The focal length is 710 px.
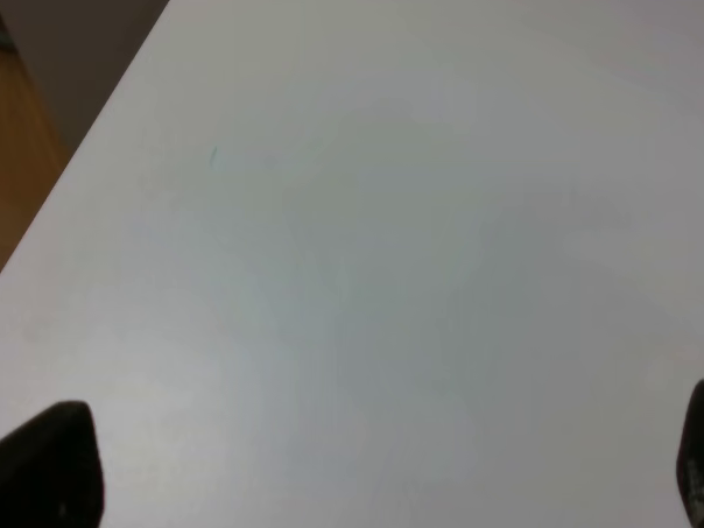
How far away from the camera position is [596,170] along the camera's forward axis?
460 mm

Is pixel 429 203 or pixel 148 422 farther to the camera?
pixel 429 203

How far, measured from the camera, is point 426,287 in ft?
1.340

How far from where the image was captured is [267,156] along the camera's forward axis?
45.1cm

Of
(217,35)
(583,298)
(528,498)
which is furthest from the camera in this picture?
(217,35)

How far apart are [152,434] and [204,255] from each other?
0.106 metres

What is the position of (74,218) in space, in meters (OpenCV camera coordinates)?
(-0.163, -0.027, 0.420)

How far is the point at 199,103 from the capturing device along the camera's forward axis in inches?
18.53

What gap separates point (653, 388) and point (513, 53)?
25.8 cm

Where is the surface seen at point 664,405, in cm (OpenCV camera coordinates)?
(16.6, 7.5, 37.9)

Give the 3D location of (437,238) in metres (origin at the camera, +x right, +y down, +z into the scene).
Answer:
(0.052, -0.015, 0.426)

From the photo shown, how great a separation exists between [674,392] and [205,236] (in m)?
0.275

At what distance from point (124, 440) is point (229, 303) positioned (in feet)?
0.292

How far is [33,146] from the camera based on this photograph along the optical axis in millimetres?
1490

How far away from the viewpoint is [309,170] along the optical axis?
0.448 meters

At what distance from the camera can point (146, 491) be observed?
0.343 meters

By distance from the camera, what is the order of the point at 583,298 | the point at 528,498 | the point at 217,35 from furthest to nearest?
the point at 217,35, the point at 583,298, the point at 528,498

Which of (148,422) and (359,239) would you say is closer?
(148,422)

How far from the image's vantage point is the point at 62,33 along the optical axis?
0.921m

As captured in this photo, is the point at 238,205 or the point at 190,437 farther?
the point at 238,205

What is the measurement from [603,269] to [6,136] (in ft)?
4.636

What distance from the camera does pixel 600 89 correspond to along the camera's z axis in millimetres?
498

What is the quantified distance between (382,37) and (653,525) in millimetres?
356
